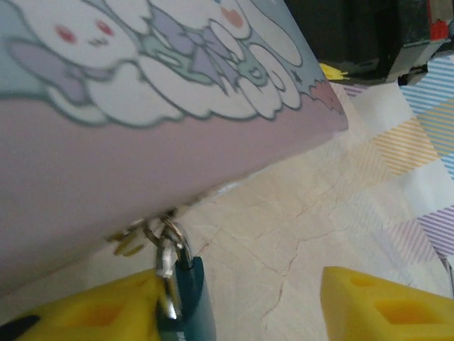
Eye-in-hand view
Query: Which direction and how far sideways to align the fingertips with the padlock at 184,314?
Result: It comes to 1.5 centimeters left.
